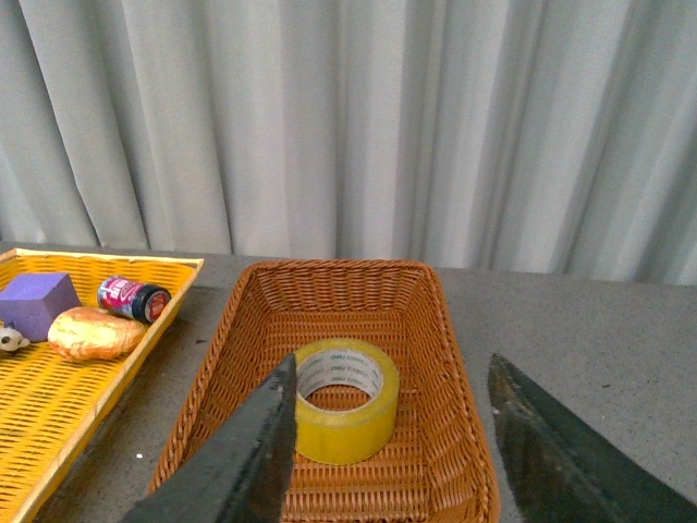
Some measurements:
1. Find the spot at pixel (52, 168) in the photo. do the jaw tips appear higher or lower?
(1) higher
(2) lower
2
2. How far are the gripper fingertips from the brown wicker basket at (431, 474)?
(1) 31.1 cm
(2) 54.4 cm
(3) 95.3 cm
1
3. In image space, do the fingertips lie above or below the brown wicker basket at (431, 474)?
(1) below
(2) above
2
